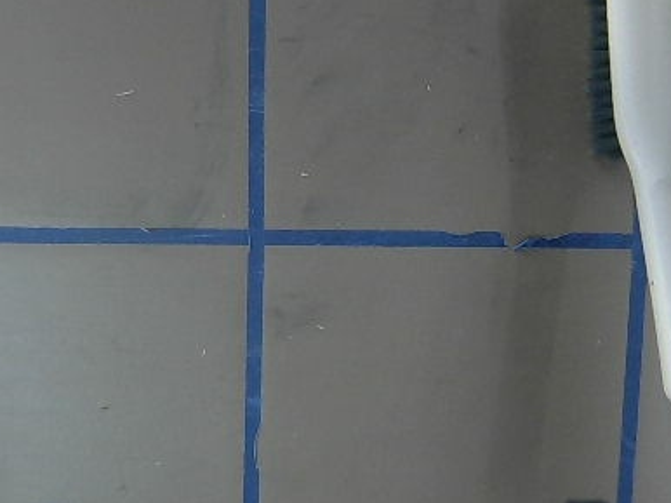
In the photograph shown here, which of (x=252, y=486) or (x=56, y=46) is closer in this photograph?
(x=56, y=46)

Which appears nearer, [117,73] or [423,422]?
[117,73]

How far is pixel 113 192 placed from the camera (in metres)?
0.482

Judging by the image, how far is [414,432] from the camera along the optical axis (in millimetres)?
518

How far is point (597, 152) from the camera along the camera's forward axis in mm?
509

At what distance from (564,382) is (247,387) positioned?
0.650ft

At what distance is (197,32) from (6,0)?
0.380ft

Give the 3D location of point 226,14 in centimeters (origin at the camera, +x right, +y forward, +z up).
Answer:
(-6.5, 47.7, 14.2)

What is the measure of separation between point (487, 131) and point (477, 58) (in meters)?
0.044

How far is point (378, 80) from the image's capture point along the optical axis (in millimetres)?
491

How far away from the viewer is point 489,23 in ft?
1.619

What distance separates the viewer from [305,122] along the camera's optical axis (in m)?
0.489

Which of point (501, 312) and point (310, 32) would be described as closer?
point (310, 32)

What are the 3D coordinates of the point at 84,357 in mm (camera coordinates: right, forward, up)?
(-156, 492, -66)

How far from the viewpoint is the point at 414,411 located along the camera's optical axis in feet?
1.695

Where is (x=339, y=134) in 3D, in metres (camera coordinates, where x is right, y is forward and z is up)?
(0.002, 0.492, 0.071)

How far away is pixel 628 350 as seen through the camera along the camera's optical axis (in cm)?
52.6

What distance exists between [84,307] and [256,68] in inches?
7.11

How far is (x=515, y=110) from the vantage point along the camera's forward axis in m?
0.501

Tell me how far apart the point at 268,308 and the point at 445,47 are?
0.191 metres

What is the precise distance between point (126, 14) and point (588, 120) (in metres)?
0.287
